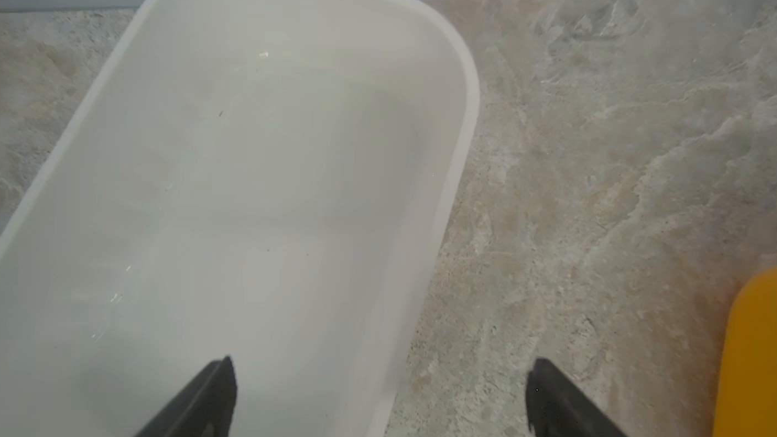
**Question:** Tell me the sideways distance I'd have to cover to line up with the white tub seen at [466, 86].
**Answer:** About 3.9cm right, I think.

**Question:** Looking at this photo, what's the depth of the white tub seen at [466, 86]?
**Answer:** Looks like 15.8cm.

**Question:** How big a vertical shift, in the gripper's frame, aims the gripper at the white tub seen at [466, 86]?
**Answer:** You need 4.5cm up.

